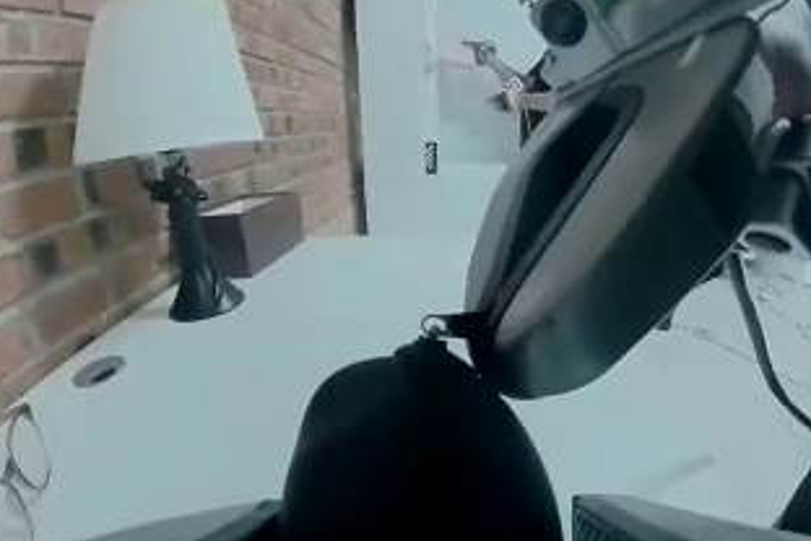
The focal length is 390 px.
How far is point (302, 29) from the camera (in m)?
0.96
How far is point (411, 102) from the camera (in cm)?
138.1
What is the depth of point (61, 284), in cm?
34.5
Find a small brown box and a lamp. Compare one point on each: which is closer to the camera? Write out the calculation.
Small brown box: at (258, 227), depth: about 57.0 cm
Lamp: at (167, 89), depth: about 30.2 cm
Comparison: 30.2 < 57.0
Answer: lamp
